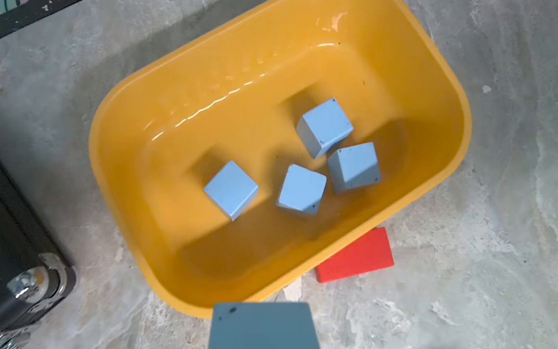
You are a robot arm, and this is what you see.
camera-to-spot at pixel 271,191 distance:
10.8 inches
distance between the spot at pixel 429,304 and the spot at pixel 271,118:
7.7 inches
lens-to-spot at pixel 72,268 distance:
9.8 inches
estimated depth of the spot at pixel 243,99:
11.5 inches
